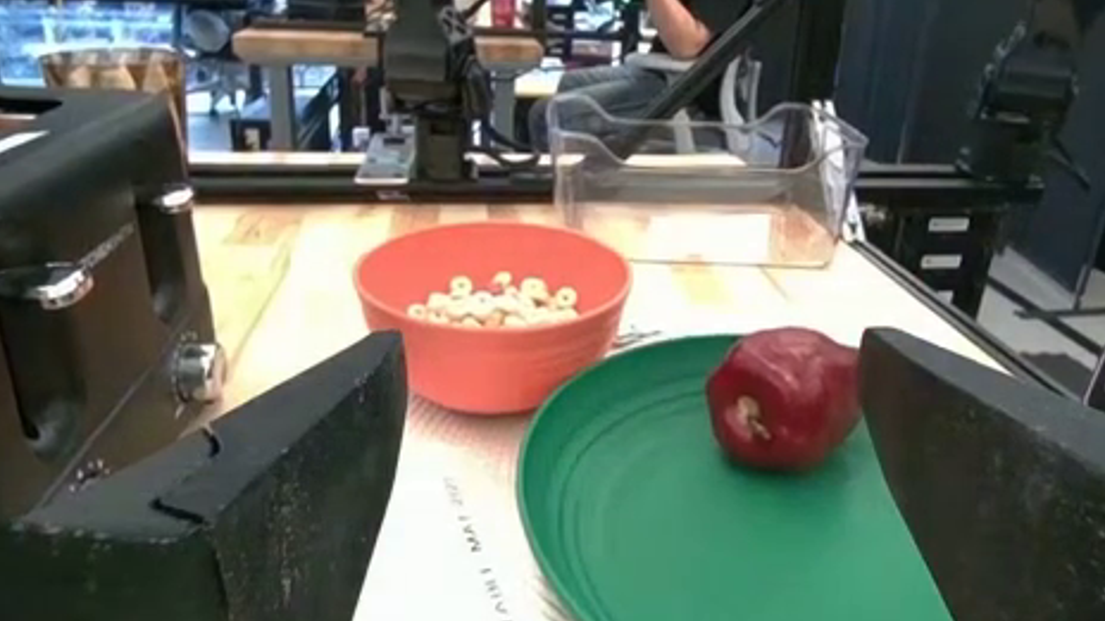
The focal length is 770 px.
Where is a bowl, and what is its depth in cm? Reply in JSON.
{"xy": [487, 369], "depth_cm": 36.7}
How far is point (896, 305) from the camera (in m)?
0.590
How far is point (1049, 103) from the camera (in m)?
0.786
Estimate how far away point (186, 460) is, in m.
0.068
